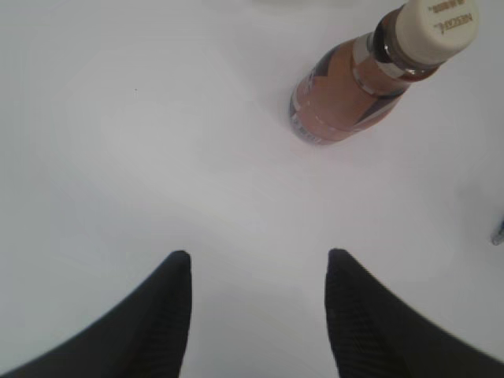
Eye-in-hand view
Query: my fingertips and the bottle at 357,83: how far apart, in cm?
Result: Approx. 13.7 cm
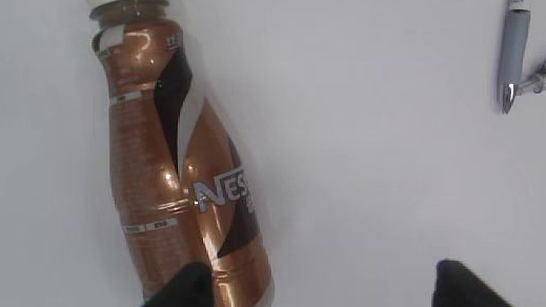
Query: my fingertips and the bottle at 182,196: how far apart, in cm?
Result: Approx. 10.6 cm
